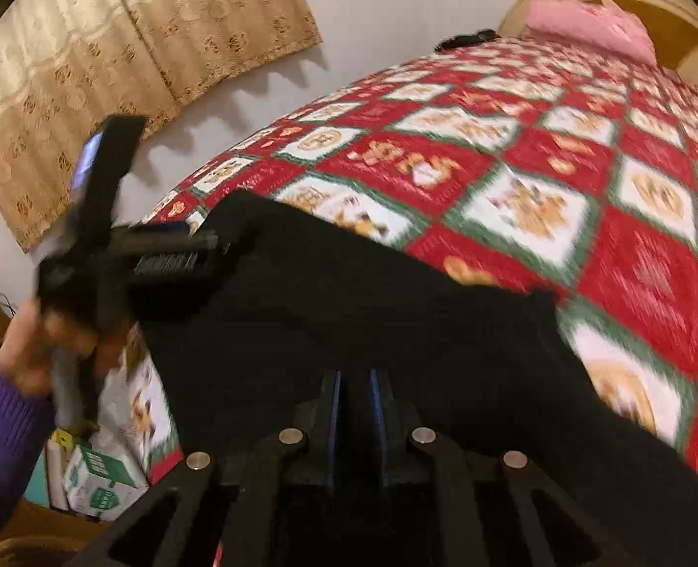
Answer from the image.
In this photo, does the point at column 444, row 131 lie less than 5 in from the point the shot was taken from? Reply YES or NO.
NO

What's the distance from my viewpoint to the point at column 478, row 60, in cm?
52.6 cm

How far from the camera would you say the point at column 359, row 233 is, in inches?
7.9 in

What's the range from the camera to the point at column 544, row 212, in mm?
168 mm

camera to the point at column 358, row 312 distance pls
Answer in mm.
161 mm

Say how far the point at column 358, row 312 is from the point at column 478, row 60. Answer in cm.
73.2 cm

